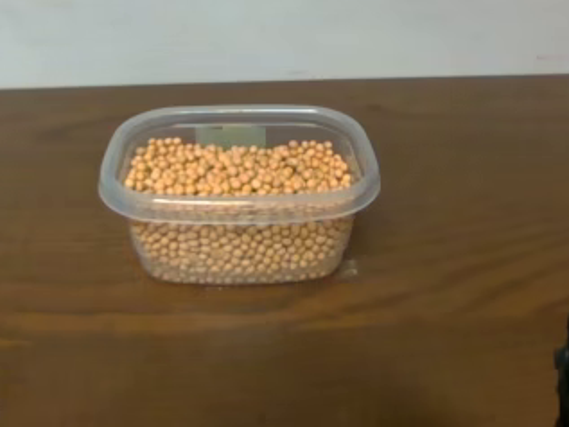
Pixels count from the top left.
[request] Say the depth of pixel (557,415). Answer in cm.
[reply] 9.2
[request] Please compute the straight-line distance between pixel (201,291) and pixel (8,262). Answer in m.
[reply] 0.130
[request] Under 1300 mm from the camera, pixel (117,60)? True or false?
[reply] true
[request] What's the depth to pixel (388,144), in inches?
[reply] 19.7
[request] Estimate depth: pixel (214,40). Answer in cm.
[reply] 57.8
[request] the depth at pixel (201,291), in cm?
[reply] 35.1
